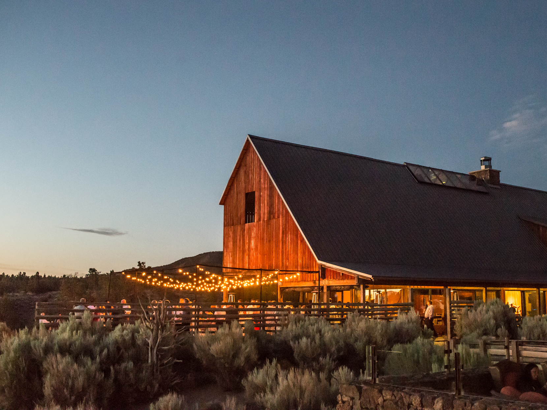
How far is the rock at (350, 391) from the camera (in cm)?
940.6
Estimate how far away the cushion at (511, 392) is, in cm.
866.4
